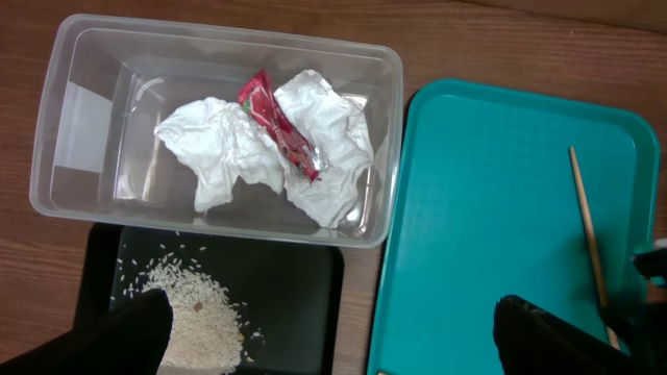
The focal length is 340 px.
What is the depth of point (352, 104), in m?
0.388
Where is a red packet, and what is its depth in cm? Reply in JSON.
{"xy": [257, 102], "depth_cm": 36.3}
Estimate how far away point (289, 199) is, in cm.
38.0
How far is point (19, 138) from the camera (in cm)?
40.2
